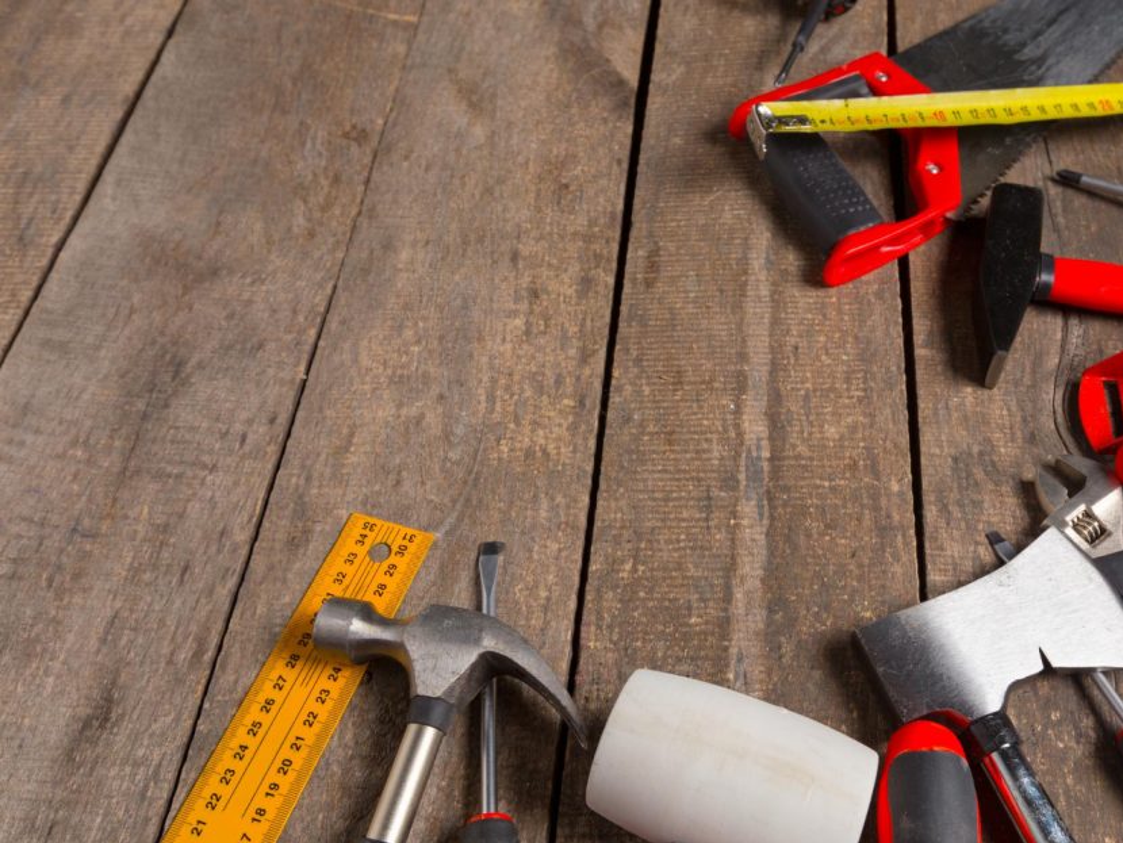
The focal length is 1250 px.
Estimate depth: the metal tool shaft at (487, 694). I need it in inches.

approximately 19.6 inches

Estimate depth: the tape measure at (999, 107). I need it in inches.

approximately 24.9 inches

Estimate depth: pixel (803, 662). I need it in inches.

approximately 20.5 inches

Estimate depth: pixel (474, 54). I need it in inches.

approximately 27.7 inches

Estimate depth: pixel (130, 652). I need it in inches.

approximately 20.4 inches

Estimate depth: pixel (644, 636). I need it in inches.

approximately 20.7 inches

